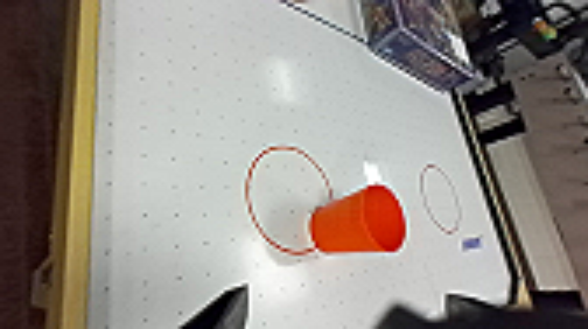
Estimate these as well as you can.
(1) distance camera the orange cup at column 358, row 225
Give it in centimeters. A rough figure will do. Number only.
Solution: 31
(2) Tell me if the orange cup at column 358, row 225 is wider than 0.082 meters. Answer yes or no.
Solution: no
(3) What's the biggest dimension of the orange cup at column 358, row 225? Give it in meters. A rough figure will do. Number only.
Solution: 0.10
